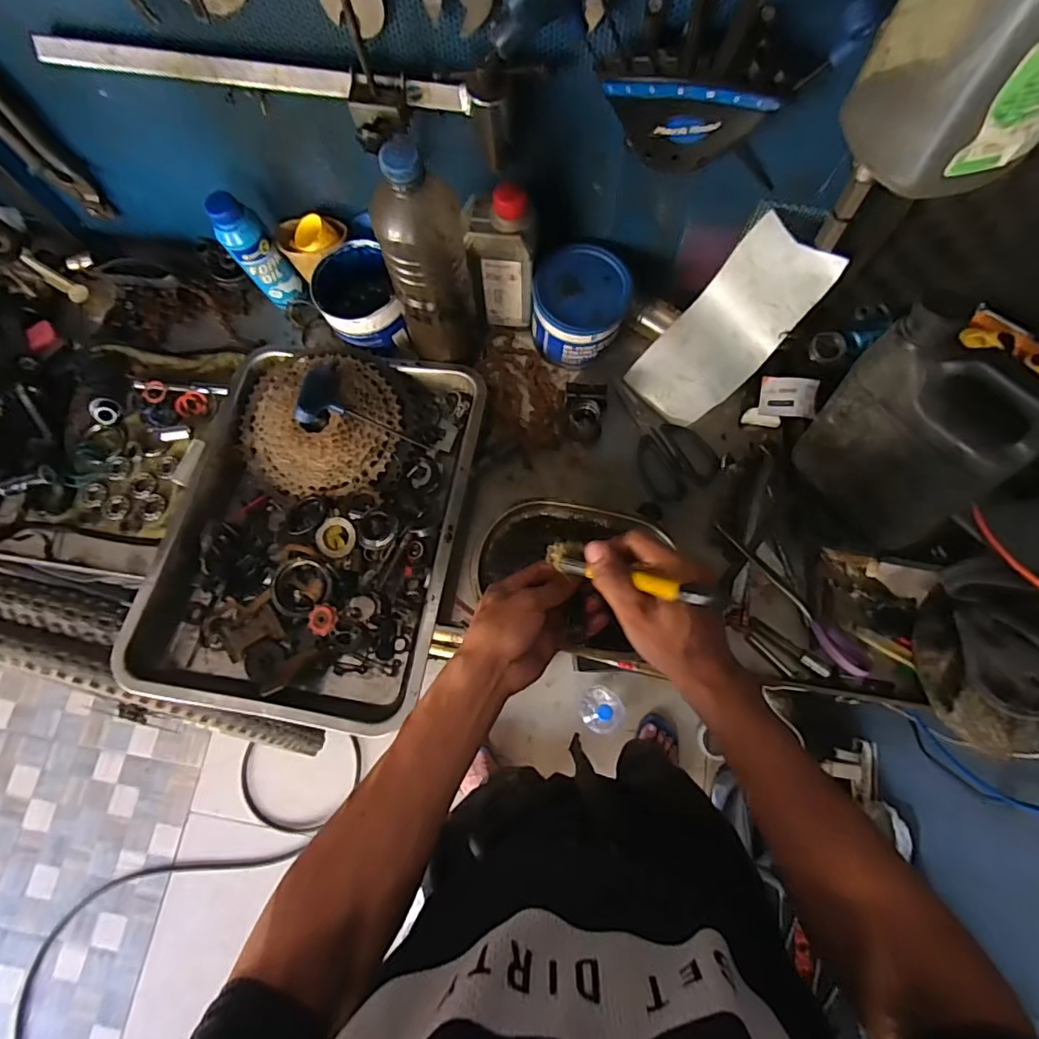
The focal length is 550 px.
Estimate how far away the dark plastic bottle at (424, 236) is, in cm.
52.4
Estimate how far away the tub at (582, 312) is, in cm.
62.5
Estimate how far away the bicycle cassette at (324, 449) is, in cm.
61.1
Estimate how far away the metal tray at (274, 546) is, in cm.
57.8
